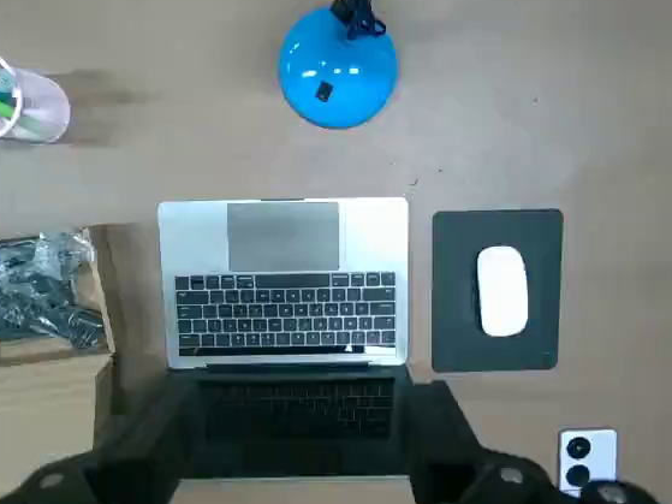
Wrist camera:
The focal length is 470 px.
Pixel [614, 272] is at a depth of 58.8 cm.
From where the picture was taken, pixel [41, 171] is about 56.3 cm away.
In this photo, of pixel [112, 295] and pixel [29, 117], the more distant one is pixel [112, 295].
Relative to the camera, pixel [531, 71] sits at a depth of 55.3 cm.
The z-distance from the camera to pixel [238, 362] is 59.5 cm.
